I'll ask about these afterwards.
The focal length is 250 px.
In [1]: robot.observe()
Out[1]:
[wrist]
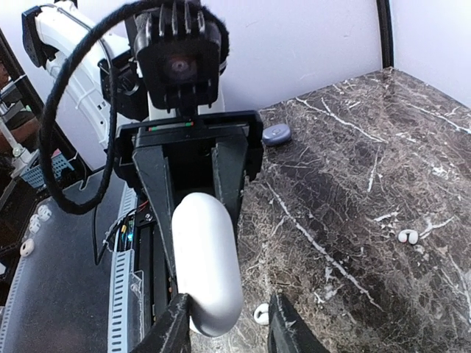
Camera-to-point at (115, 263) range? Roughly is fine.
0.41 m
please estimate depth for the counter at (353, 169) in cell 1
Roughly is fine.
0.39 m
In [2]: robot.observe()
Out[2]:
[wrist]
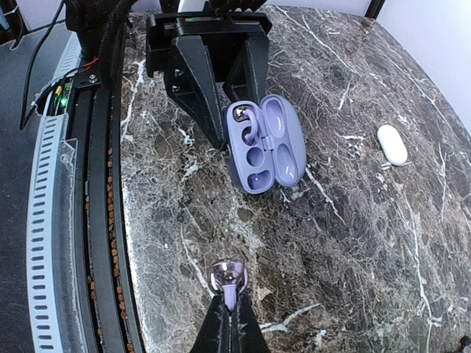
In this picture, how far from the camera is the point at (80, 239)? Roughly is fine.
0.23 m
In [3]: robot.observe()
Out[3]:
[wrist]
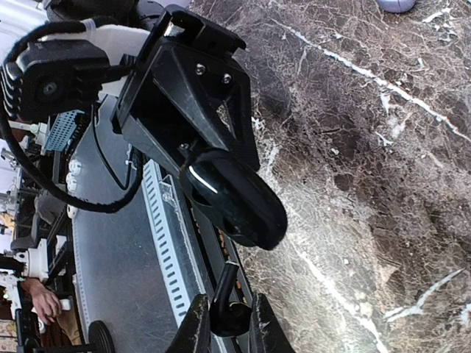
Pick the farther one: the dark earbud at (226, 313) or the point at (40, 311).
The point at (40, 311)
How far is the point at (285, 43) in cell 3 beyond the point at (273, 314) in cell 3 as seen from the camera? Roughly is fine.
0.20 m
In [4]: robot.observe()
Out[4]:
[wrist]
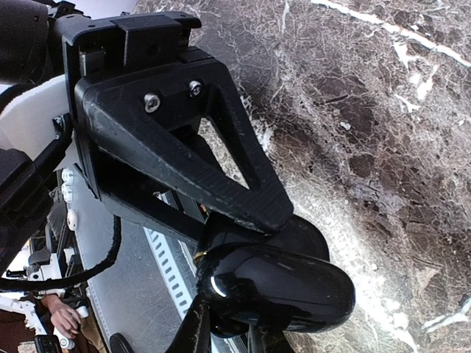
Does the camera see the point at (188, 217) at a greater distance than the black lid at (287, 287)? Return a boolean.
True
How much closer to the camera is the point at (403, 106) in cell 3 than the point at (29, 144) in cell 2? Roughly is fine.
0.10 m
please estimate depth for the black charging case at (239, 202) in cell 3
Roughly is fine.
0.09 m
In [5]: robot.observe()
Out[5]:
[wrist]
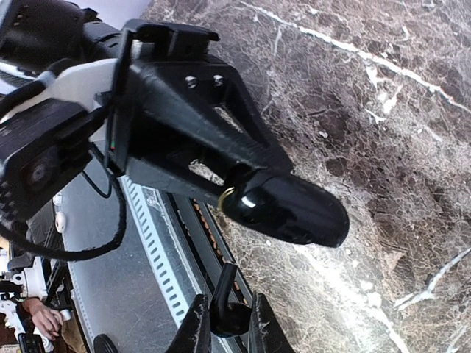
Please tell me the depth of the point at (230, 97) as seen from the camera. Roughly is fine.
0.14 m
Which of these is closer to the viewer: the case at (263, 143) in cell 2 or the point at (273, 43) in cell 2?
The case at (263, 143) in cell 2
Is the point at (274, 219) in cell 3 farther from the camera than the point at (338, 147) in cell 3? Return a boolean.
False
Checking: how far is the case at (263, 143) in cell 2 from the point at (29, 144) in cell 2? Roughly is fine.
0.32 m
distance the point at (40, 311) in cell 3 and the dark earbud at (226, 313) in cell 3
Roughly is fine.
0.73 m
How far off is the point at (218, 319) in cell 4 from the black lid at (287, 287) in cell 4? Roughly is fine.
0.03 m
